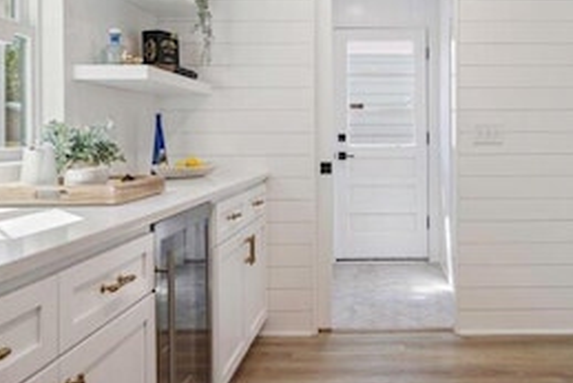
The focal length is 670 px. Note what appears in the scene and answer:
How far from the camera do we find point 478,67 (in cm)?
385

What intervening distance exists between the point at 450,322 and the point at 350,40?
3036 mm

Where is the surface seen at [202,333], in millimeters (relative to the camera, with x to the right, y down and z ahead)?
(-299, 532, 2688)

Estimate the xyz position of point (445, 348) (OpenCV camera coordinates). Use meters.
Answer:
(0.91, 0.87, 3.73)

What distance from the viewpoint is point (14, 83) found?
112 inches

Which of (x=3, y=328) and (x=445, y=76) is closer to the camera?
(x=3, y=328)

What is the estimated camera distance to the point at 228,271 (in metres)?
3.09

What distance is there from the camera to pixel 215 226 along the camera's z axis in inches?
112

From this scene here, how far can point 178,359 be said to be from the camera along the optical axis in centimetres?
236

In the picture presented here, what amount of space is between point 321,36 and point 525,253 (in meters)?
1.82

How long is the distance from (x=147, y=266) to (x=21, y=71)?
51.2 inches

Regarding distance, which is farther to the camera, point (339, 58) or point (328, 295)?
point (339, 58)

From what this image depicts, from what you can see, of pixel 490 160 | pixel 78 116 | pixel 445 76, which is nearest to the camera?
pixel 78 116

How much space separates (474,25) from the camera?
3836mm

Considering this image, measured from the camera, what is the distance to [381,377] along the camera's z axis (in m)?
3.33

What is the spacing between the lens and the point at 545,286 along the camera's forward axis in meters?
3.89

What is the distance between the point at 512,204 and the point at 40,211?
8.82 ft

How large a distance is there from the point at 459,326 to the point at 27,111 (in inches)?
103

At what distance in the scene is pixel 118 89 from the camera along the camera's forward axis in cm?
354

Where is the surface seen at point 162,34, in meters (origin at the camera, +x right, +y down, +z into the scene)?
(-0.64, -0.85, 3.66)

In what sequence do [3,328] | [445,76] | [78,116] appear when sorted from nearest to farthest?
[3,328]
[78,116]
[445,76]

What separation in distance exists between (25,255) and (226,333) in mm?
1830
